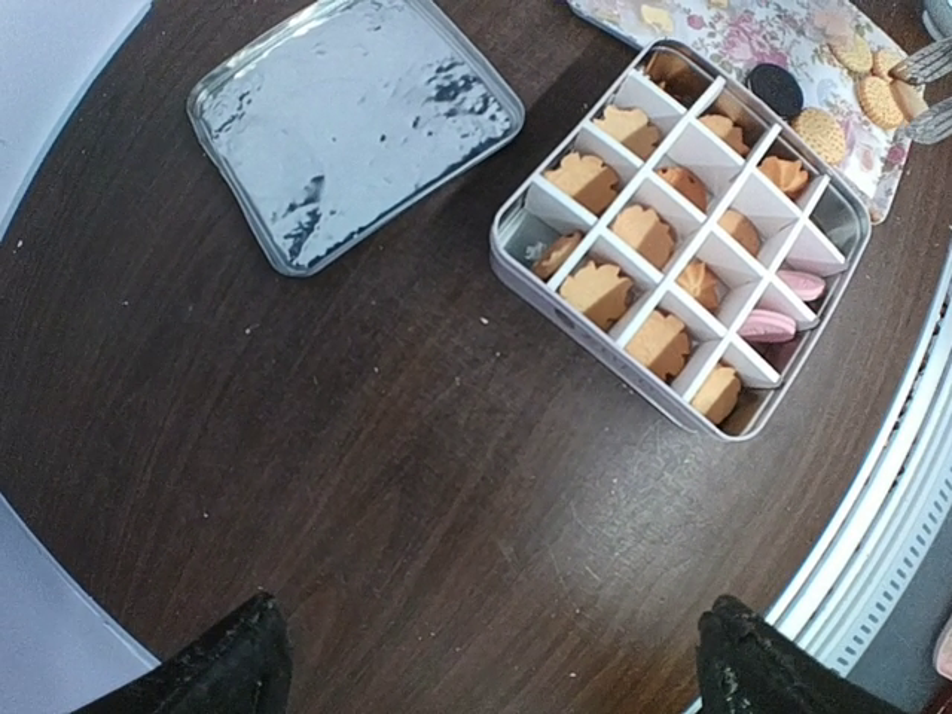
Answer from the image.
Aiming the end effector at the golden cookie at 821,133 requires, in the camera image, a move up.
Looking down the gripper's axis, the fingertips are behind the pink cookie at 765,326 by 18.1 centimeters.
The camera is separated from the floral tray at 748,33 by 29.4 centimeters.
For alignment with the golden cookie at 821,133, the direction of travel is right.
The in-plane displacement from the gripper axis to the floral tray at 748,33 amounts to 19.8 centimeters to the right and 20.7 centimeters up.
